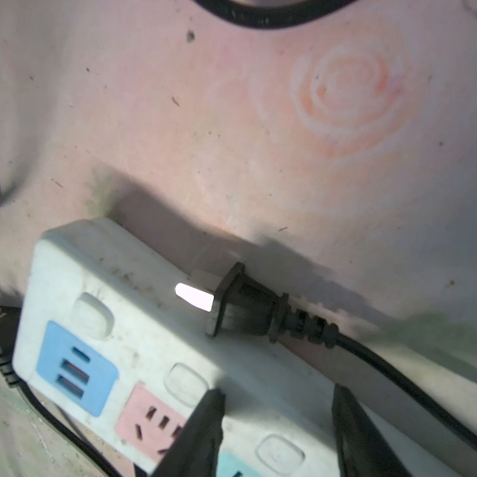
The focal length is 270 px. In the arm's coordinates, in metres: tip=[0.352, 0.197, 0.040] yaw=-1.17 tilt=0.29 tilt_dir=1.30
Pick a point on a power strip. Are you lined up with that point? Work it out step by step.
Power strip: at (116, 351)
Going straight down, the gripper lands at: (271, 399)
Error right in the picture ≈ -0.057 m
Error up in the picture ≈ 0.012 m
Picture right, in the arm's axes = (cos(yaw), sin(yaw)) = (cos(-1.17), sin(-1.17)) = (0.390, -0.921)
Picture up, in the arm's axes = (-sin(yaw), cos(yaw)) = (0.921, 0.390)
Move = error right × picture right + error up × picture up = -0.057 × (0.390, -0.921) + 0.012 × (0.921, 0.390) = (-0.011, 0.057) m
Target = tip + move = (0.352, 0.197) + (-0.011, 0.057) = (0.341, 0.254) m
Length of the move = √((-0.011)² + 0.057²) = 0.058 m
Lined up (within 0.02 m)? 0.058 ≥ 0.02, so no
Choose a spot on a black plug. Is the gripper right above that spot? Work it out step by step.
Black plug: at (249, 310)
Going straight down, the gripper lands at: (271, 399)
Error right in the picture ≈ -0.009 m
Error up in the picture ≈ 0.029 m
Picture right, in the arm's axes = (cos(yaw), sin(yaw)) = (cos(-1.17), sin(-1.17)) = (0.390, -0.921)
Picture up, in the arm's axes = (-sin(yaw), cos(yaw)) = (0.921, 0.390)
Move = error right × picture right + error up × picture up = -0.009 × (0.390, -0.921) + 0.029 × (0.921, 0.390) = (0.023, 0.020) m
Target = tip + move = (0.352, 0.197) + (0.023, 0.020) = (0.375, 0.217) m
Length of the move = √(0.023² + 0.020²) = 0.030 m
Lined up (within 0.02 m)? 0.030 ≥ 0.02, so no
